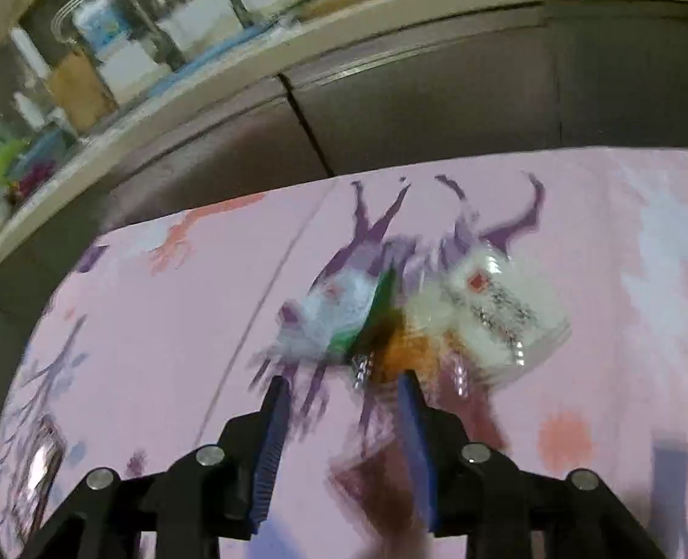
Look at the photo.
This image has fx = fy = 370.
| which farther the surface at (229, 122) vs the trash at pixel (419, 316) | surface at (229, 122) |
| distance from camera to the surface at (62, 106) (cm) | 83.1 |
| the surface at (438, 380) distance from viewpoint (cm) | 20.3 |
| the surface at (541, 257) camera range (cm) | 22.3 |
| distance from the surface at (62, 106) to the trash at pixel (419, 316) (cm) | 125.2 |
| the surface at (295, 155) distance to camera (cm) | 54.3 |
